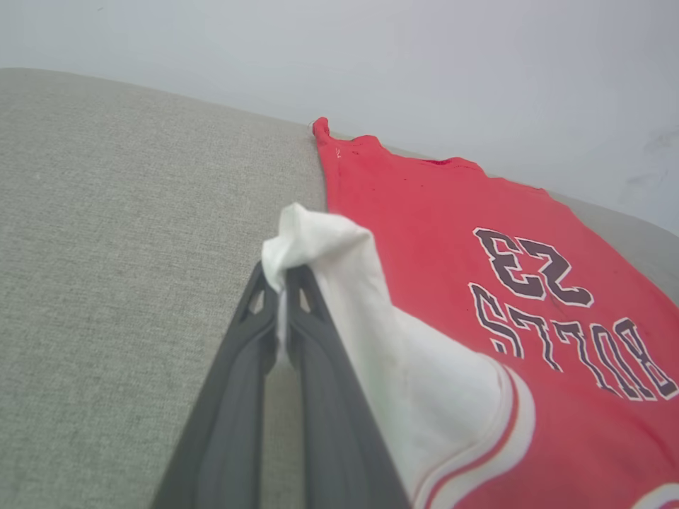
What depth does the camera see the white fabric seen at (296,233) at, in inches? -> 3.4 in
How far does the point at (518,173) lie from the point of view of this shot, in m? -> 0.730 m
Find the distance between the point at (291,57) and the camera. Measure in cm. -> 53.9 cm
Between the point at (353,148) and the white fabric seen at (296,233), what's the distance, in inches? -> 12.6 in
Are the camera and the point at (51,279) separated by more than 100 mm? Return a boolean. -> True
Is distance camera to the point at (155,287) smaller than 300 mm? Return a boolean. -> True
